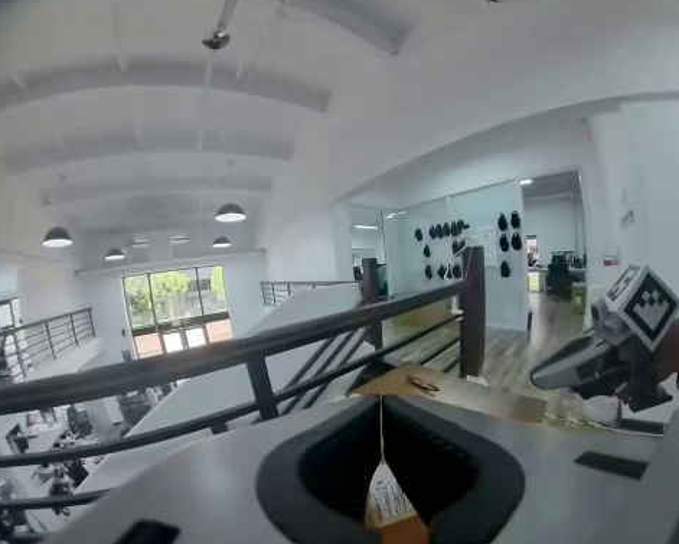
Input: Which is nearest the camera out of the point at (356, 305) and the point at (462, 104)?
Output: the point at (462, 104)
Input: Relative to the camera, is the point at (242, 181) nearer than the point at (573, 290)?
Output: nope
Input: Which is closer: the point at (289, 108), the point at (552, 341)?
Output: the point at (552, 341)
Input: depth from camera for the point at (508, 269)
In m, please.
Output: 2.75 m
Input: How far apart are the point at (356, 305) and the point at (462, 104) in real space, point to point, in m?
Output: 2.40 m
